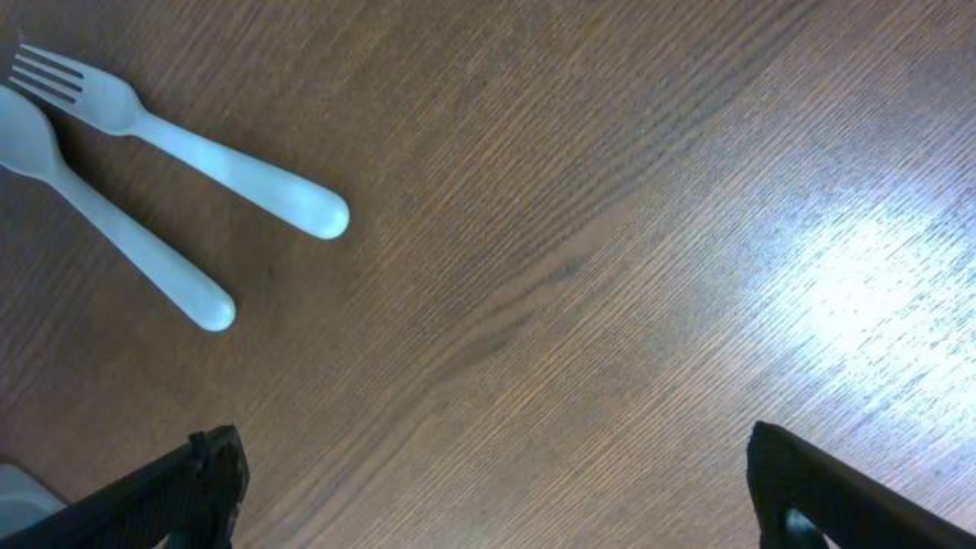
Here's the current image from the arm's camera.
Projected onto the approach axis, the distance from the fingertips to the white fork at <302, 203> comes to 15 centimeters.
Ignoring sideways offset, the spoon at <32, 159> is ahead of the fingertips along the tool axis by 16 centimeters.
For alignment with the white fork at <302, 203>, the direction of travel is left.
For the fingers to line up with the spoon at <32, 159>, the hand should shift 21 centimeters left.
